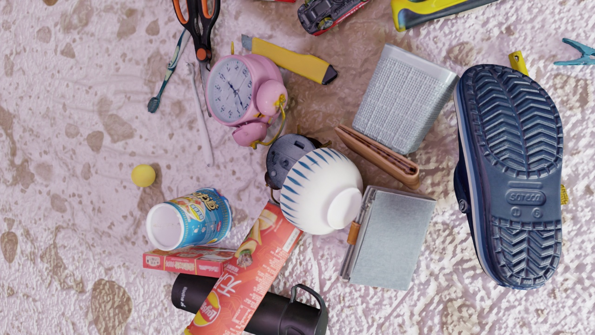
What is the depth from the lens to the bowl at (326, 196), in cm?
55.6
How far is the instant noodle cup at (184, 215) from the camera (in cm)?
66.8
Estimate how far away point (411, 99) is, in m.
0.491
